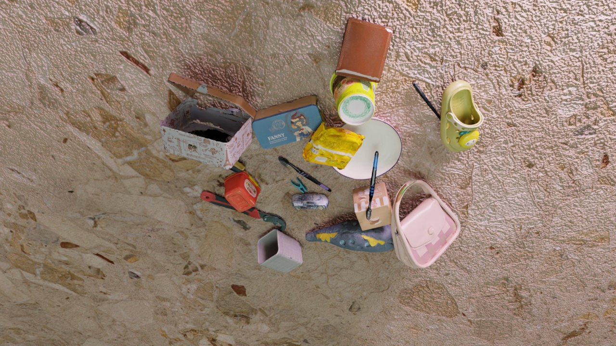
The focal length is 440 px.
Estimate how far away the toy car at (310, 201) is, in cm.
124.4
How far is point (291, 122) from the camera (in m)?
1.046
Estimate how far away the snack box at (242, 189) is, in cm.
120.8
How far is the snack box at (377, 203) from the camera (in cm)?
122.2
